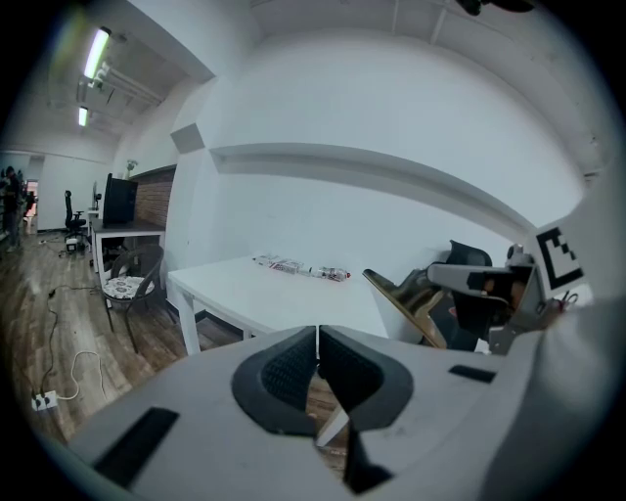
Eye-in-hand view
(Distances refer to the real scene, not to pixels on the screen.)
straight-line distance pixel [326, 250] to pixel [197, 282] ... 27.0 inches
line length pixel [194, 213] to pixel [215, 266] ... 24.6 inches
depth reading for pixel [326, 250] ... 35.6 inches
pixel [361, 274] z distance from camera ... 34.3 inches
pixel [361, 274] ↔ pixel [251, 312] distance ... 26.6 inches
